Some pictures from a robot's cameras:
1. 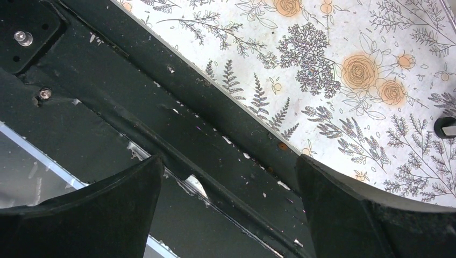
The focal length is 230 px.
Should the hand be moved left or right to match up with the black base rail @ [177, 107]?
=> left
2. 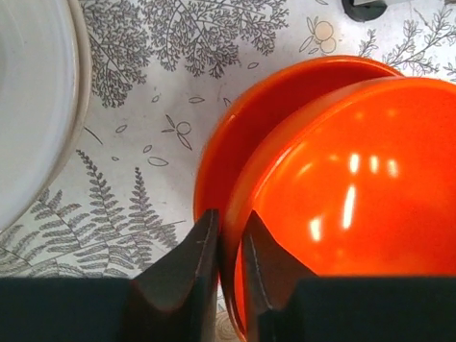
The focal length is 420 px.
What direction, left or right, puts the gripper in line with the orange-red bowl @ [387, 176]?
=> right
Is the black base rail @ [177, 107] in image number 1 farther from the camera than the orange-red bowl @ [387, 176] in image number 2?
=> yep
